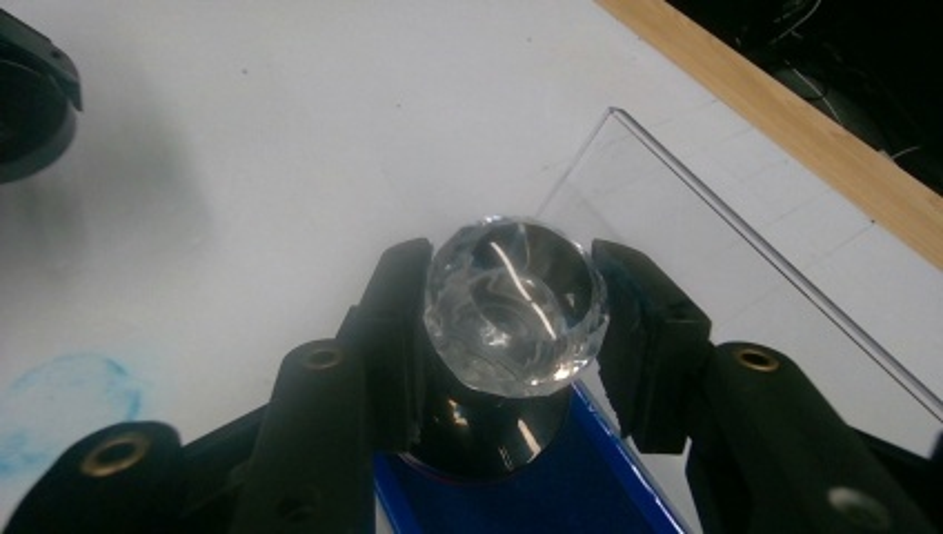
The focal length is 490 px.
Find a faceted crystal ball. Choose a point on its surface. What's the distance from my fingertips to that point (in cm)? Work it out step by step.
Where the fingertips would meet: pixel (508, 294), depth: about 11.2 cm
Faceted crystal ball: pixel (514, 317), depth: about 9.2 cm
Ahead = object depth - fingertip depth = 9.2 - 11.2 = -2.0 cm
Right of the fingertips: about 0.0 cm
Down from the fingertips: about 0.3 cm
Distance = sqrt(ahead^2 + right^2 + down^2) = sqrt((-2.0)^2 + 0.0^2 + 0.3^2) = 2.0 cm
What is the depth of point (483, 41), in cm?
33.7
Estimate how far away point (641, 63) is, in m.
0.344
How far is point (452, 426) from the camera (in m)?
0.100
